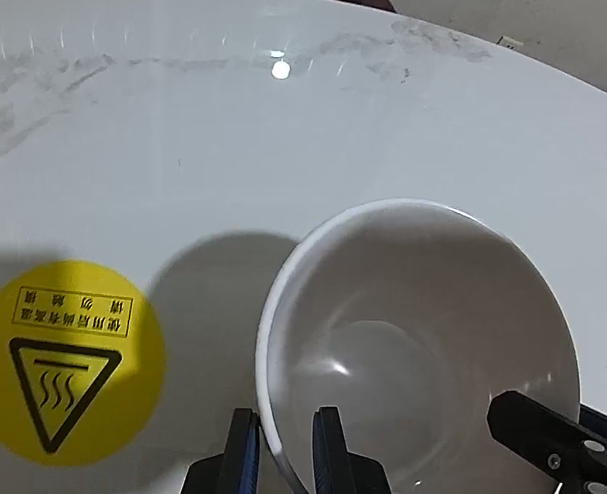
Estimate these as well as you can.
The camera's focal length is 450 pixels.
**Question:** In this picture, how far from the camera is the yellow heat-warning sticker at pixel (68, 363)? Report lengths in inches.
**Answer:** Roughly 7.0 in.

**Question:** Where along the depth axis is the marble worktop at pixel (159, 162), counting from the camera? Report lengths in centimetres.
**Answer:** Roughly 24.2 cm.

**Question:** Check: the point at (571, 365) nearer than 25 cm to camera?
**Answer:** Yes.

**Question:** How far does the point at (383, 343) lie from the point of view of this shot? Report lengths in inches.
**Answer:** Roughly 7.0 in.

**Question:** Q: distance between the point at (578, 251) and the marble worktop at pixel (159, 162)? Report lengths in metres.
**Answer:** Roughly 0.301 m.

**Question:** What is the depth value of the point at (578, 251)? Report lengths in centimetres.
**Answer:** Roughly 30.0 cm.

